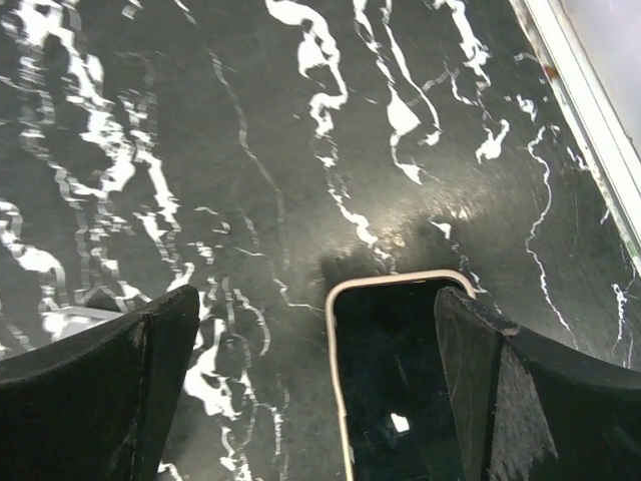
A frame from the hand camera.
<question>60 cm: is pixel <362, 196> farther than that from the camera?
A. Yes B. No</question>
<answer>B</answer>
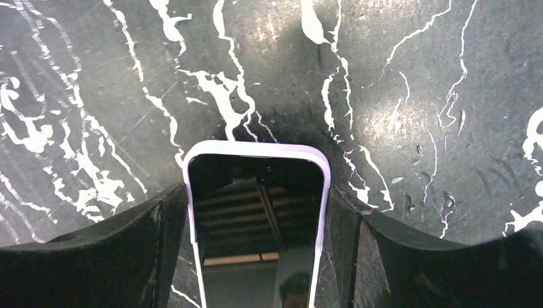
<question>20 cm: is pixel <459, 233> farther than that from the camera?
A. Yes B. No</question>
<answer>B</answer>
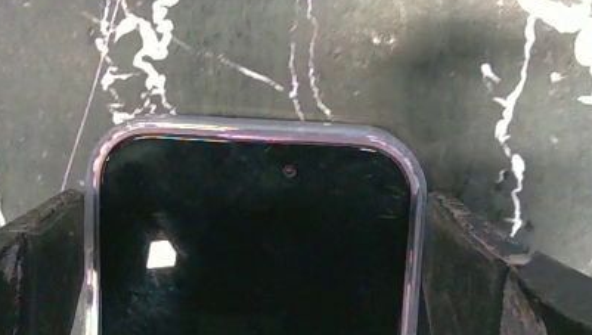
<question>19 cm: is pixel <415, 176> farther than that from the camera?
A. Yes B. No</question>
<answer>B</answer>
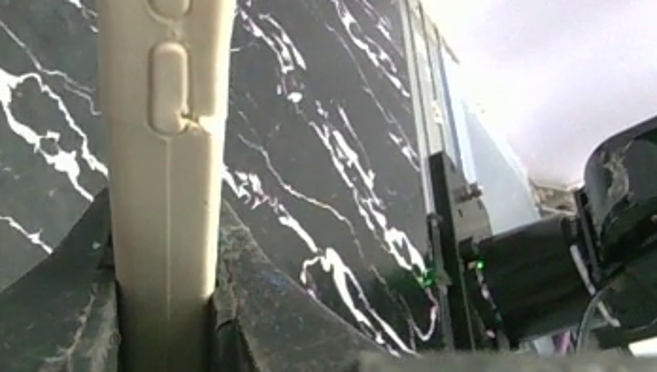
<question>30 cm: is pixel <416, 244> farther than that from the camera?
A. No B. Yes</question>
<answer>B</answer>
